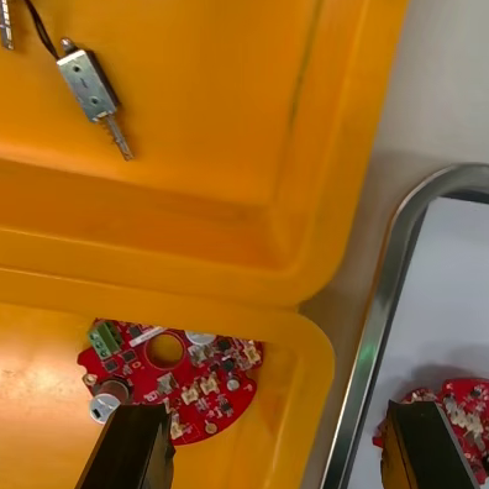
### 2.5 cm of clearance, enough for the green connector @ (104, 340)?
yes

### If I drew a straight line from the round red circuit board @ (478, 416) to the green connector @ (104, 340), how long would it be? Roughly is fine.
21 cm

### Estimate the camera's range to the round red circuit board @ (478, 416). Roughly is fine.
28 cm

